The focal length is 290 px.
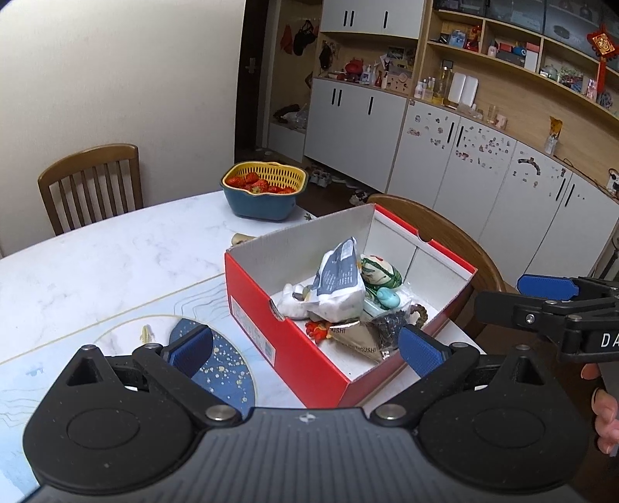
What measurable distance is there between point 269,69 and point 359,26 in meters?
1.223

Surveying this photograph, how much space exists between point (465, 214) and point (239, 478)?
2.065 meters

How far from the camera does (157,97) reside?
98.7 cm

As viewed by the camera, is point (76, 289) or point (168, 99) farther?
point (168, 99)

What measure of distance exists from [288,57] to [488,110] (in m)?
2.140

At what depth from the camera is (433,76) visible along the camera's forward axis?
172.7 centimetres

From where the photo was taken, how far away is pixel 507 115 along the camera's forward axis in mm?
1509

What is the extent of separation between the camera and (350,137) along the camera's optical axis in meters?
2.278

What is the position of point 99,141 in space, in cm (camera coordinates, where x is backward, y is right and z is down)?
(-90.9, -86.5, -48.5)

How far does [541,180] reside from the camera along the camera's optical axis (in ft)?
4.144

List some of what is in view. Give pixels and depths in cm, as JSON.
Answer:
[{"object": "crumpled white-and-blue packet", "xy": [341, 286], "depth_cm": 33.5}]

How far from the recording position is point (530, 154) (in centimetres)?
126.4

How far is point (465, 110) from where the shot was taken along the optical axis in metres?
1.653

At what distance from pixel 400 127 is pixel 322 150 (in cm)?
86.9

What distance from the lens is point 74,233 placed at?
1.606 feet

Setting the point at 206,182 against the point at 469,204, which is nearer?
the point at 206,182

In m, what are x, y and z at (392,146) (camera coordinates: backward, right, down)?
(-2.019, 0.650, -0.842)

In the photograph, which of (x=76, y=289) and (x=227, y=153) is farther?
(x=227, y=153)
